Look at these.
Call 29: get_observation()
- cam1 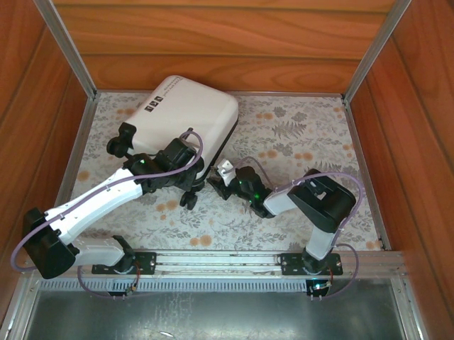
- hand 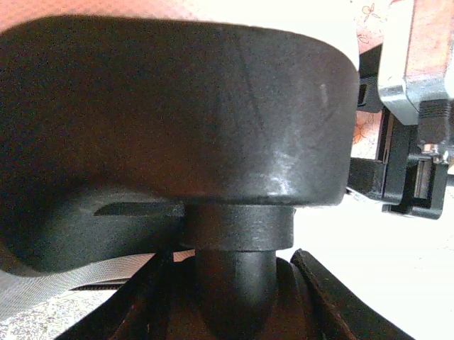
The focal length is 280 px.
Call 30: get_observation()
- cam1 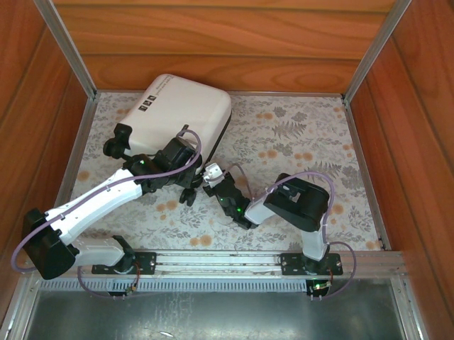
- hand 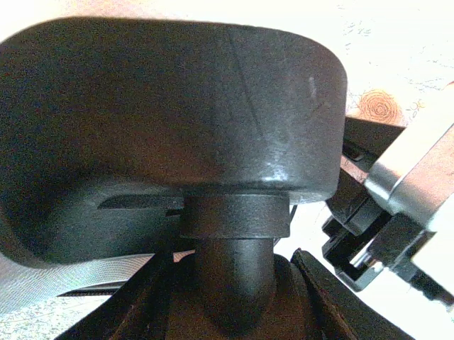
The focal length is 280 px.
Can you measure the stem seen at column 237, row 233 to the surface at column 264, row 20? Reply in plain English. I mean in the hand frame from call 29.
About 1.7 inches, straight-line.
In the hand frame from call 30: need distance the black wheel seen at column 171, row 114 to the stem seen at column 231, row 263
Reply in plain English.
I get 1.5 inches.
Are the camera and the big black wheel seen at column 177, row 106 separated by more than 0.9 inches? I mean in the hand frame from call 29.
yes
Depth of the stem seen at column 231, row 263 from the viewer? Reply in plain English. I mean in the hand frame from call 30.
The depth is 2.7 inches.
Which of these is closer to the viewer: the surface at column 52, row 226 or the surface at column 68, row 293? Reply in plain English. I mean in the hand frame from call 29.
The surface at column 52, row 226.
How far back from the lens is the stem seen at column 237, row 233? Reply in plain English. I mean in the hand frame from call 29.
Around 2.4 inches.
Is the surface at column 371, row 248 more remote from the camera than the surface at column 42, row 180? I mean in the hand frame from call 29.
yes
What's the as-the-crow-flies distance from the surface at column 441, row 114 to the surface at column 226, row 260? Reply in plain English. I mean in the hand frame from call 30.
Best guess: 2.9 inches.
